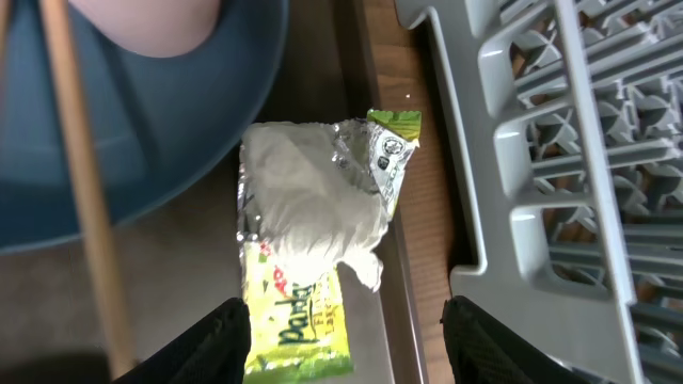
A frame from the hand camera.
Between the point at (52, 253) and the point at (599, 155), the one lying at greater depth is the point at (52, 253).
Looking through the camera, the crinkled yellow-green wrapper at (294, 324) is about 17.1cm away.
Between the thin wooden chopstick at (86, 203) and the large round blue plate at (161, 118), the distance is 6.5cm.
